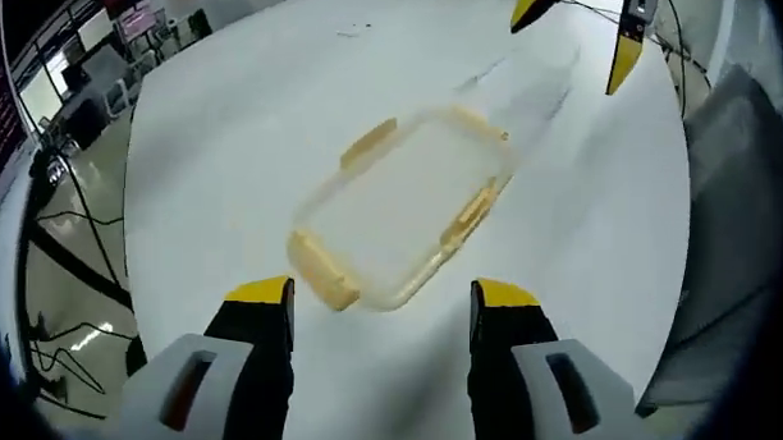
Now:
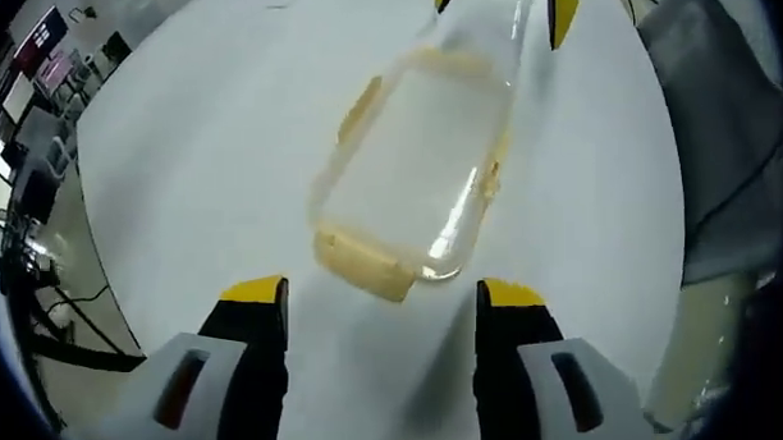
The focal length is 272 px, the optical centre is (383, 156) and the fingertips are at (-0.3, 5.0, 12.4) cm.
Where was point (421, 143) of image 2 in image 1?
[410, 187]
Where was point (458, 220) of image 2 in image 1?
[414, 259]
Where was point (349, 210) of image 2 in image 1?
[328, 224]
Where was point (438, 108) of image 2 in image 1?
[438, 161]
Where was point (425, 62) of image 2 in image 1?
[446, 118]
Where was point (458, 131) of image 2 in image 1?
[448, 185]
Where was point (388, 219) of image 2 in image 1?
[356, 241]
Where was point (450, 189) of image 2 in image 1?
[418, 233]
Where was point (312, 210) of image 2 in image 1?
[299, 215]
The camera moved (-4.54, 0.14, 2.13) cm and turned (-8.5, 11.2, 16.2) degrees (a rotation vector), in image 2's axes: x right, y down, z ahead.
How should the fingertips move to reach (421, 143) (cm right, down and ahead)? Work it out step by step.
Same point in image 1: (410, 187)
Lens distortion: small
With the camera's turn undone = (410, 187) rotated by (8.5, -11.2, -16.2) degrees = (359, 146)
Disparity in x = 359 - 421 = -62 px
Pixels from centre = 359 - 383 = -24 px
Depth = (focal length · move right - pixels from centre · move ahead) / disparity = (272 · (-4.54) - (-24) · 2.13) / (-62) = (-1234.88 - (-51.12)) / (-62) = -1183.76 / (-62) = 19.1 cm
Right of the camera = (x - centre x) · depth / focal length = (421 - 383) · 19.1 / 272 = 2.7 cm
Down from the camera = (y - centre y) · depth / focal length = (143 - 156) · 19.1 / 272 = -0.9 cm
From the fingertips = (right, down, depth) - fingertips = (2.7, -0.9, 19.1) - (-0.3, 5.0, 12.4) = (3.0, -5.9, 6.7) cm
Between the fingers? no
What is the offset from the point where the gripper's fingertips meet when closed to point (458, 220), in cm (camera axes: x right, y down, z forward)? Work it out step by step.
Same point in image 1: (414, 259)
Lens distortion: small
With the camera's turn undone = (414, 259) rotated by (8.5, -11.2, -16.2) degrees = (382, 210)
Disparity in x = 382 - 458 = -76 px
Pixels from centre = 382 - 383 = -1 px
Depth = (focal length · move right - pixels from centre · move ahead) / disparity = (272 · (-4.54) - (-1) · 2.13) / (-76) = (-1234.88 - (-2.13)) / (-76) = -1232.75 / (-76) = 16.2 cm
Right of the camera ≈ 4.7 cm
Down from the camera ≈ 4.0 cm
From the fingertips = (right, down, depth) - fingertips = (4.7, 4.0, 16.2) - (-0.3, 5.0, 12.4) = (5.0, -1.0, 3.8) cm
Between the fingers? no
